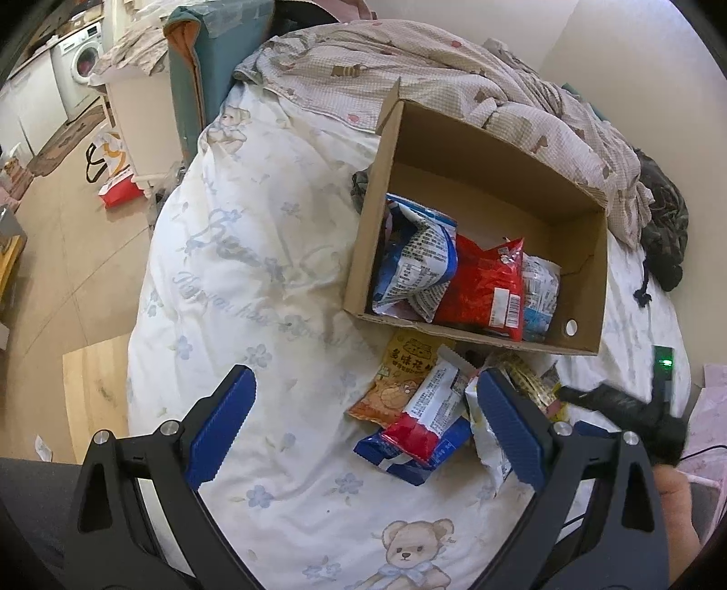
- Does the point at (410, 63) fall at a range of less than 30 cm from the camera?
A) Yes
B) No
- B)
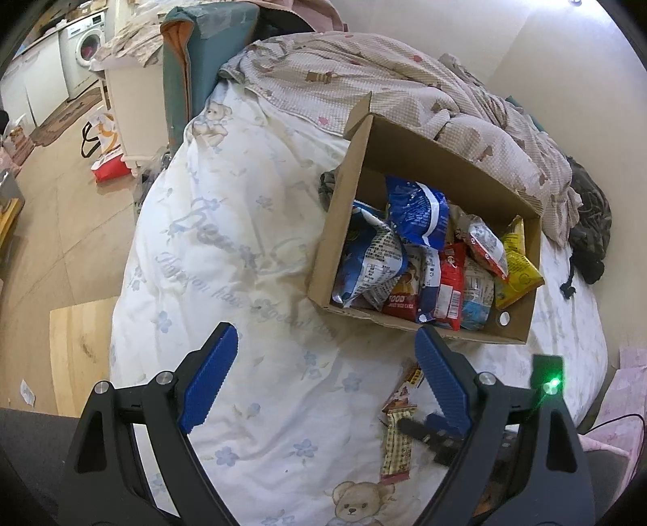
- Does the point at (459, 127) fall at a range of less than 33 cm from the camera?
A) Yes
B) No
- B)
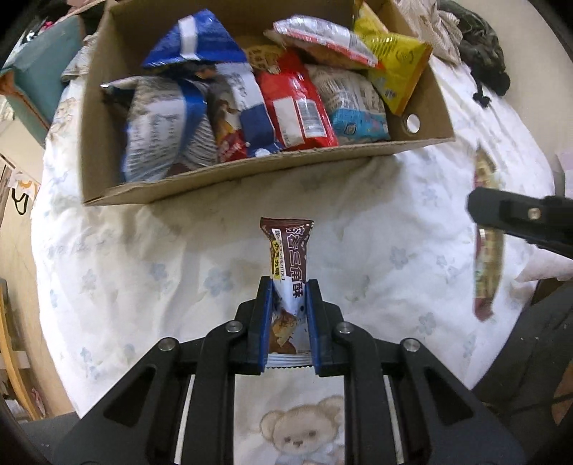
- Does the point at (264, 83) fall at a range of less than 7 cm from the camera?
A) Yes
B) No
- B)
